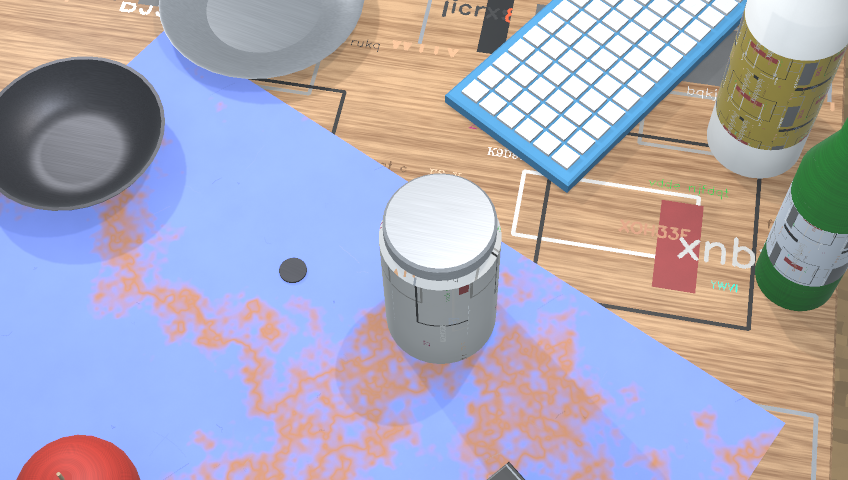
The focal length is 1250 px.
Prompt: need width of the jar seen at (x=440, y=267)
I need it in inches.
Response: 3.0 inches.

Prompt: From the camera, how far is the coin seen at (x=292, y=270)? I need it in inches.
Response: 37.5 inches.

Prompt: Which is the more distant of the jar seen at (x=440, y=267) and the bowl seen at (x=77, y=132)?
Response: The bowl.

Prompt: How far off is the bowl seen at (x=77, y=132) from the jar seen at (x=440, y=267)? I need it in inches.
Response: 15.1 inches.

